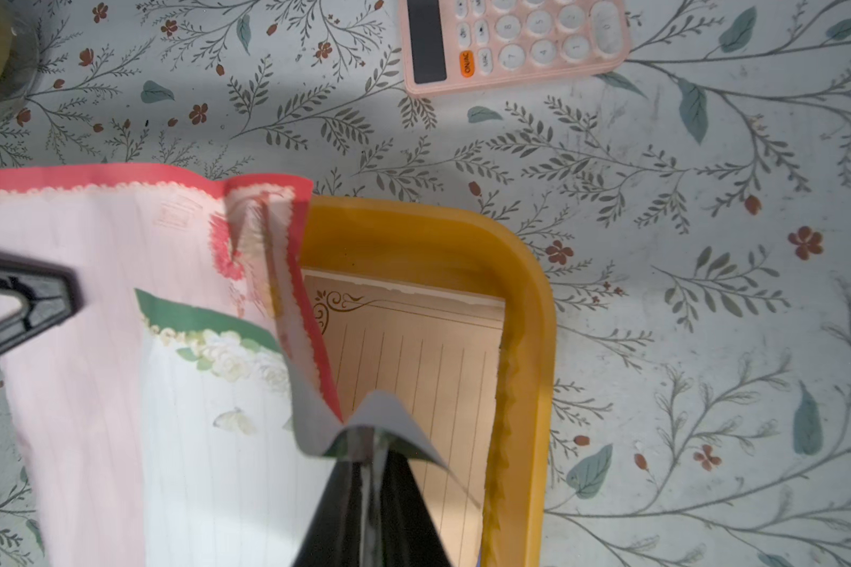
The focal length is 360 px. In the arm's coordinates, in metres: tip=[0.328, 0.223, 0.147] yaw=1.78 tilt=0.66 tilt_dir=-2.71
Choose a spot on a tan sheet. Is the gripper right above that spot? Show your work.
Tan sheet: pixel (422, 375)
Spot straight below the gripper: (414, 399)
Gap right in the image ≈ 0.005 m
Gap up in the image ≈ 0.013 m
Image right, in the arm's axes = (cos(yaw), sin(yaw)) = (cos(1.78), sin(1.78)) = (-0.208, 0.978)
Image up, in the arm's axes = (-sin(yaw), cos(yaw)) = (-0.978, -0.208)
Move = gap right × image right + gap up × image up = 0.005 × (-0.208, 0.978) + 0.013 × (-0.978, -0.208) = (-0.014, 0.002) m
Target = tip + move = (0.328, 0.223) + (-0.014, 0.002) = (0.314, 0.225) m
Distance to move = √((-0.014)² + 0.002²) = 0.014 m
Lined up (within 0.02 m)? 0.014 < 0.02, so yes
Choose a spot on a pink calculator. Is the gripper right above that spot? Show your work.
Pink calculator: pixel (515, 21)
Spot straight below the gripper: (414, 399)
Gap right in the image ≈ 0.070 m
Gap up in the image ≈ 0.224 m
Image right, in the arm's axes = (cos(yaw), sin(yaw)) = (cos(1.78), sin(1.78)) = (-0.208, 0.978)
Image up, in the arm's axes = (-sin(yaw), cos(yaw)) = (-0.978, -0.208)
Move = gap right × image right + gap up × image up = 0.070 × (-0.208, 0.978) + 0.224 × (-0.978, -0.208) = (-0.234, 0.022) m
Target = tip + move = (0.328, 0.223) + (-0.234, 0.022) = (0.094, 0.245) m
Distance to move = √((-0.234)² + 0.022²) = 0.235 m
Lined up (within 0.02 m)? 0.235 ≥ 0.02, so no
